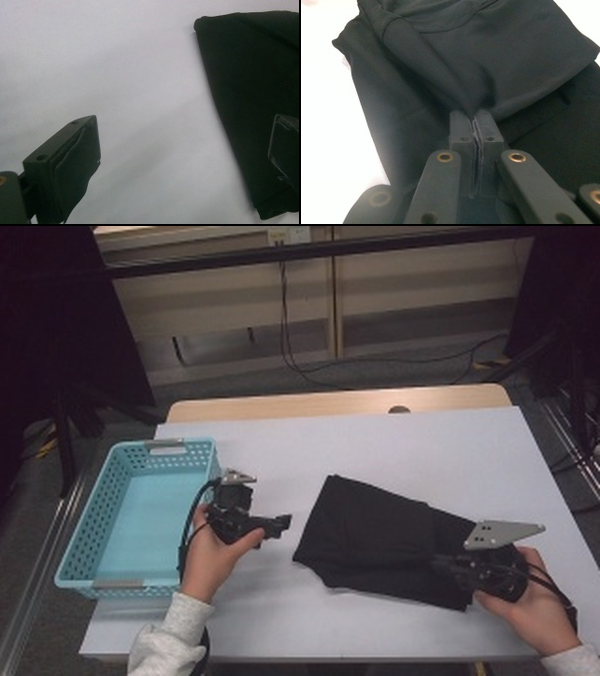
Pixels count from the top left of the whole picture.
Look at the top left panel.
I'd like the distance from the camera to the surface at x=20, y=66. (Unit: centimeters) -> 17.8 cm
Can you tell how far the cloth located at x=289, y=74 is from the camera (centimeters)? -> 19.3 cm
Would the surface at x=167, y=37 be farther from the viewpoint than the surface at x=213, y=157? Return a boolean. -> True
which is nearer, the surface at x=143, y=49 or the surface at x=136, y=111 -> The surface at x=136, y=111
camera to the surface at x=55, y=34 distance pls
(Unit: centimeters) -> 19.8 cm
